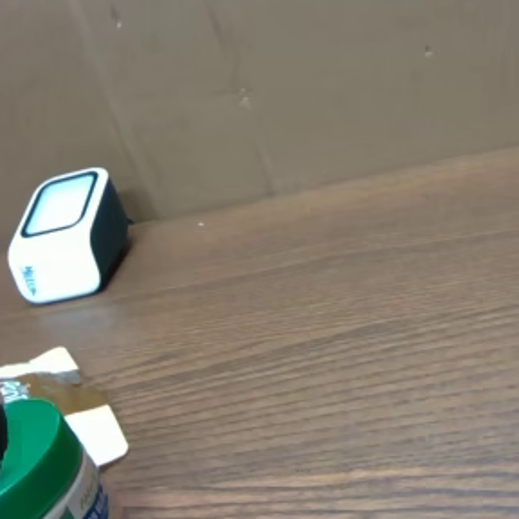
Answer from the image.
If the camera pans right, does the white barcode scanner leave the frame later or earlier than whatever is at the centre right now?
Options: later | earlier
earlier
If the white barcode scanner is ranked as more distant from the camera than the green-lidded jar, is that ranking correct or wrong?
Options: wrong | correct
correct
In a left-to-right scan of the image, is the white barcode scanner met before or after the midpoint?
Options: before | after
before
Would the lens need a longer focus distance for the white barcode scanner than for the green-lidded jar?
Options: no | yes
yes
